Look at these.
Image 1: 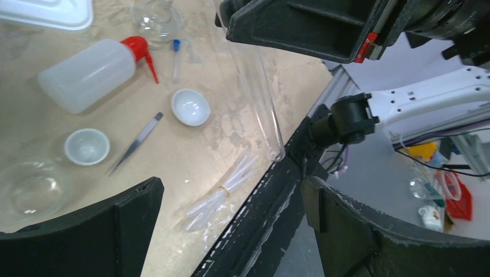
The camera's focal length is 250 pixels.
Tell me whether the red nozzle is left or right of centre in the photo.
Left.
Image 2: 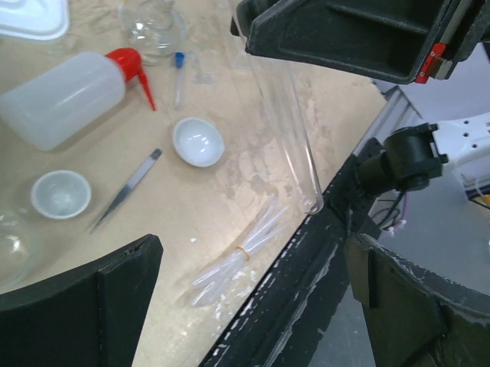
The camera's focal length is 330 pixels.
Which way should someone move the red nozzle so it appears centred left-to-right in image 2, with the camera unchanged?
Right.
